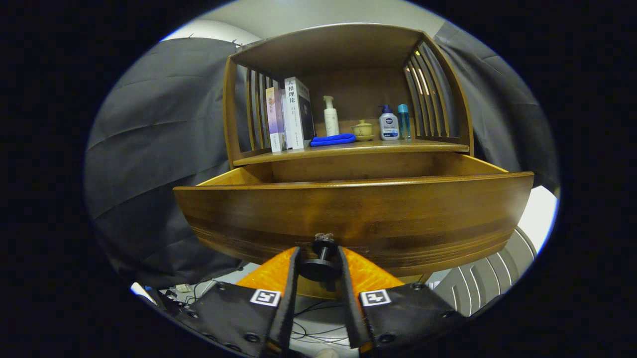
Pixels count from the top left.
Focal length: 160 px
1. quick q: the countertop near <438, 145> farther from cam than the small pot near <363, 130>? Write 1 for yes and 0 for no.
0
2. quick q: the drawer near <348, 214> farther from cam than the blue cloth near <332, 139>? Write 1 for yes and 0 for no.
0
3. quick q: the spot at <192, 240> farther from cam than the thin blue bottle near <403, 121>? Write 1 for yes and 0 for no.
1
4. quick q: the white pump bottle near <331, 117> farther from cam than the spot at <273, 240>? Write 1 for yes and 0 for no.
1
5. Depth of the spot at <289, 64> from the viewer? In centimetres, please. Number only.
42.7
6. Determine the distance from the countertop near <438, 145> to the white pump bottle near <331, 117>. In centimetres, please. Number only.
36.6
